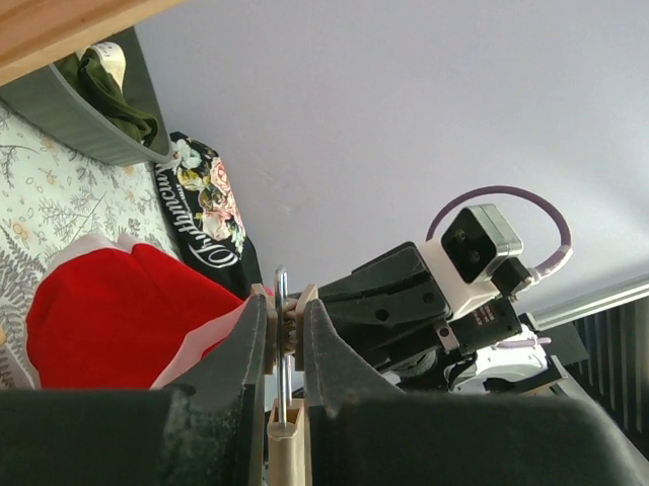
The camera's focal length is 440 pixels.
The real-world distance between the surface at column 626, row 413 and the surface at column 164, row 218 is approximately 427 centimetres.
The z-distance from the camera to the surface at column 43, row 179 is 36 centimetres.
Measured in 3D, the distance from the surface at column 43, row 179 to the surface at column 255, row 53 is 43 centimetres.
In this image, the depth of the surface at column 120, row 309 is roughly 22 centimetres.
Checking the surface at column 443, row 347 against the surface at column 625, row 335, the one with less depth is the surface at column 443, row 347.
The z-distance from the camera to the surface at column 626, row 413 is 365 centimetres.
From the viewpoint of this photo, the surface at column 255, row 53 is 68 centimetres away.
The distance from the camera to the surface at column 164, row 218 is 61 centimetres.
